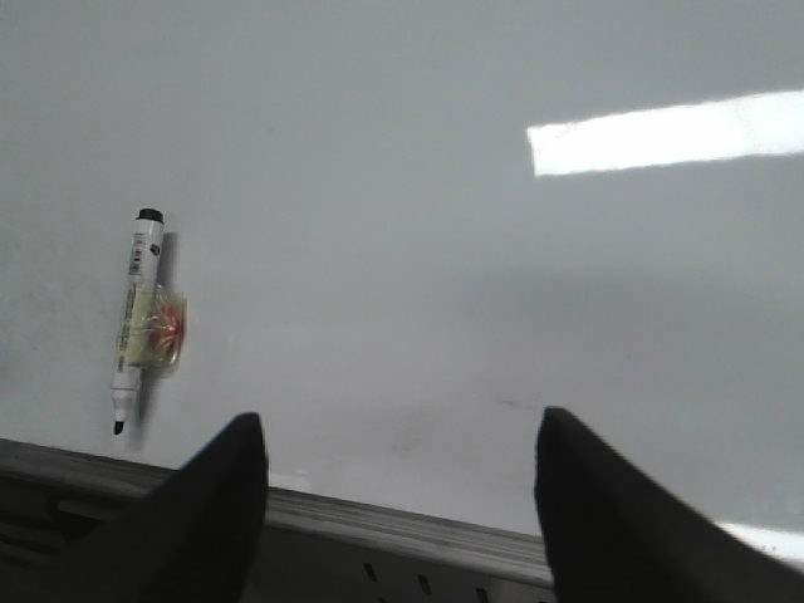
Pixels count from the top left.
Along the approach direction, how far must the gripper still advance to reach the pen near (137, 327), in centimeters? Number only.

23.2

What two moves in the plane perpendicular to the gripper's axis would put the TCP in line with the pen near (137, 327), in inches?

left: 6.1 and down: 3.0

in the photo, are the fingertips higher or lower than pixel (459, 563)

higher

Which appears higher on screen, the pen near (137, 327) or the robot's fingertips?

the pen near (137, 327)

